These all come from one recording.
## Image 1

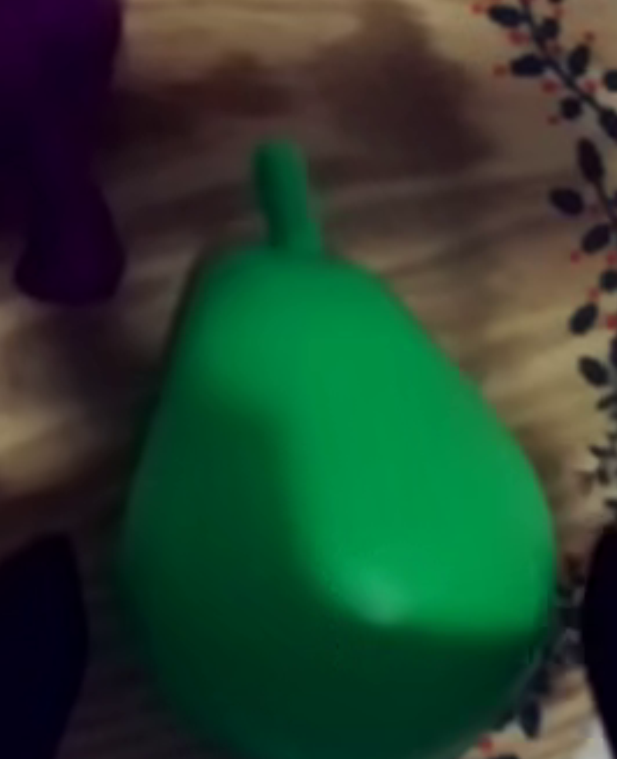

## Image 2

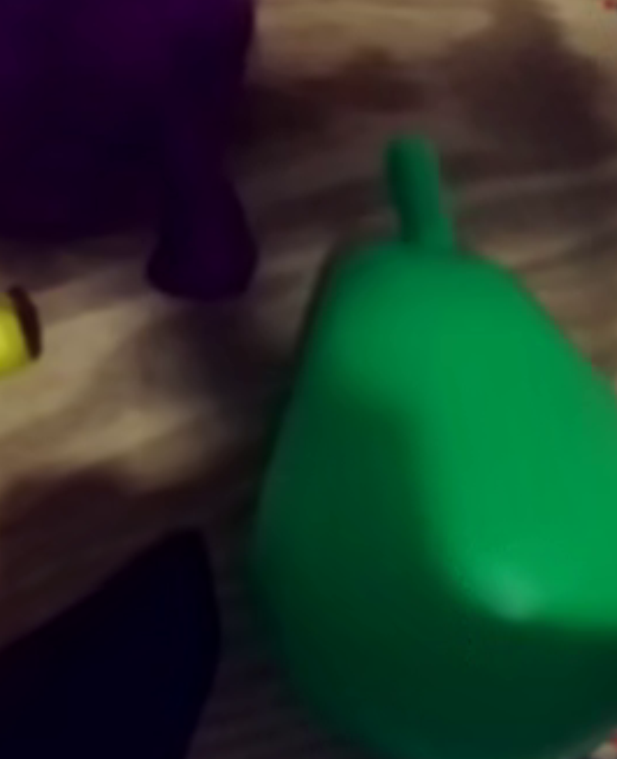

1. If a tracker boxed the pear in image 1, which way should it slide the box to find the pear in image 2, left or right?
Right.
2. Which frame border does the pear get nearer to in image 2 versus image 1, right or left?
Right.
